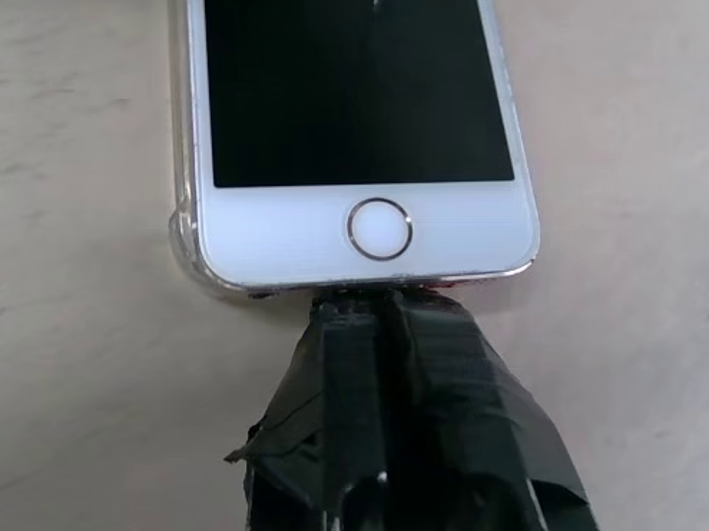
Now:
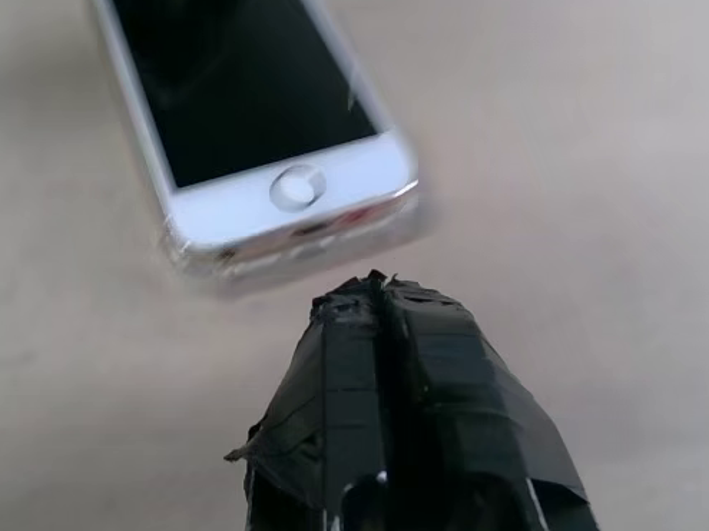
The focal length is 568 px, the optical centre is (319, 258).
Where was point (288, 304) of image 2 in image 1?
hidden
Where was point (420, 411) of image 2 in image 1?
on the gripper
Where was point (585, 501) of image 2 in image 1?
on the gripper
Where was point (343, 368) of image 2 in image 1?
on the gripper
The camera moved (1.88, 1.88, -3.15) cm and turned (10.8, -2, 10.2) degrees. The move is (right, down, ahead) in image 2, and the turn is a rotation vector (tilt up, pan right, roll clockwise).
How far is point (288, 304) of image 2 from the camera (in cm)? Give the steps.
Match in image 1: hidden, so can't triangulate
Depth by eye ≈ 12.2 cm
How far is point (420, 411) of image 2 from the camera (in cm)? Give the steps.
Match in image 1: it moves with the camera, so can't triangulate
Depth by eye ≈ 6.3 cm
